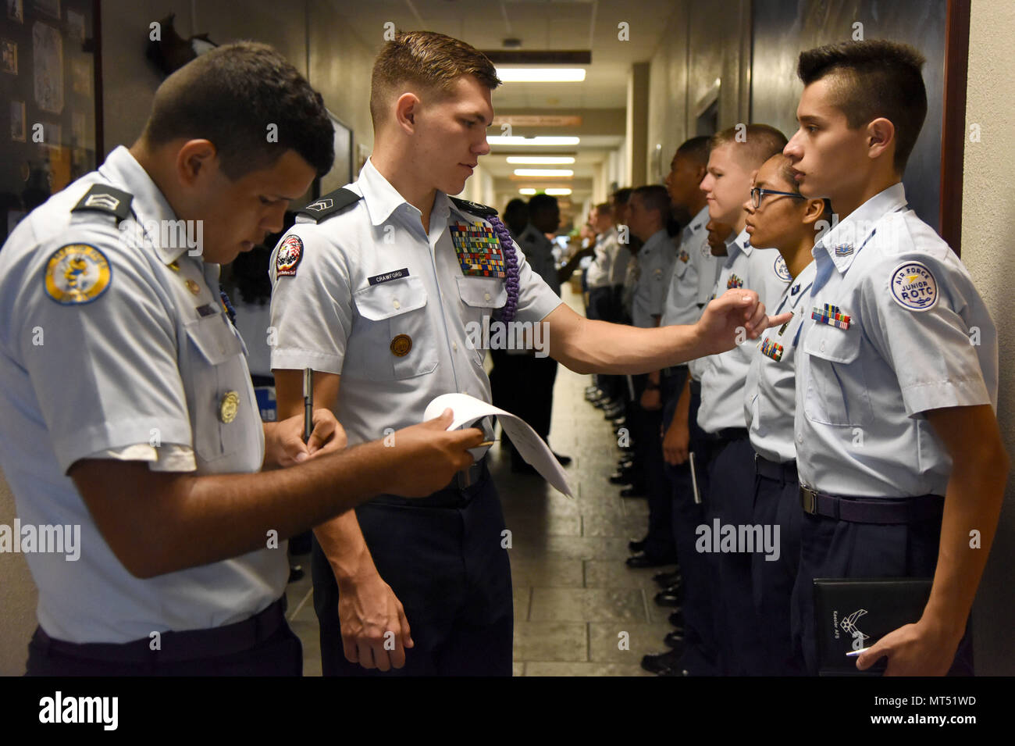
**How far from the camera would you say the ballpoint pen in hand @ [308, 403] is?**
Looks like 2.17m.

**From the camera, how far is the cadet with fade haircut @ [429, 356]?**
It's 2.36m away.

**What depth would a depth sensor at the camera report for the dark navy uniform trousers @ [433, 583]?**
Around 2.33m.

